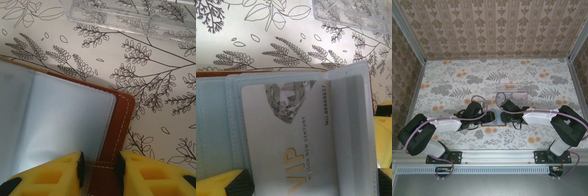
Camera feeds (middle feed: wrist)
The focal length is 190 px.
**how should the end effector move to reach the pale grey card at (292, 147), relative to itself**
1.0 cm left, 1.1 cm up, 1.1 cm forward

